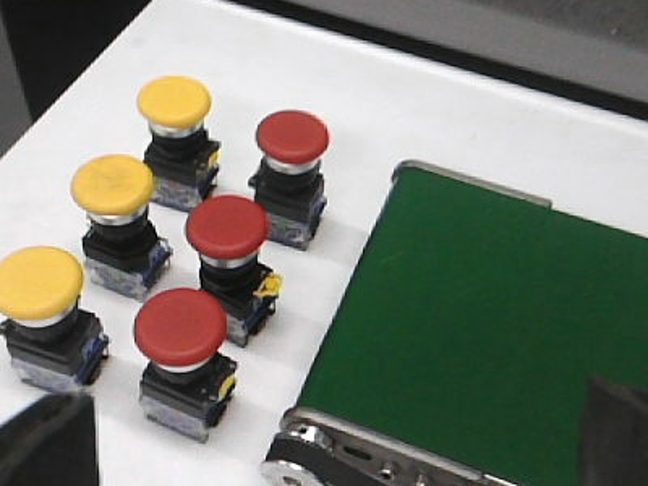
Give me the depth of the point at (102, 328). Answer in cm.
41.1
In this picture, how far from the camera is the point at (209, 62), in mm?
555
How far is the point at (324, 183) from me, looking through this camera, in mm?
488
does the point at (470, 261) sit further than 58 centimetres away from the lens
Nope
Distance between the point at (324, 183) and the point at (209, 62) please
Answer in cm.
13.7
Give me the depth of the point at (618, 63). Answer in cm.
53.0
